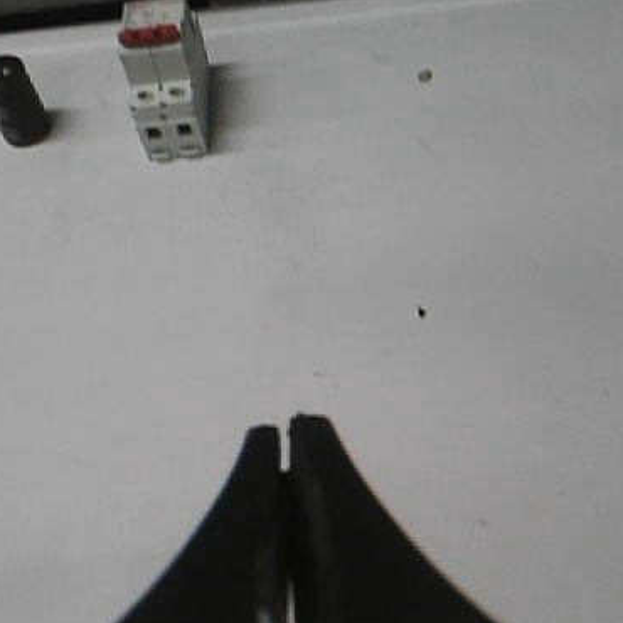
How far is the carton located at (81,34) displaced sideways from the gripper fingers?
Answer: I can't tell, because I don't see any carton.
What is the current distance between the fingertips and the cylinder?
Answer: 413 millimeters
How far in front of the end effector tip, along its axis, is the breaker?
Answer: 361 millimeters
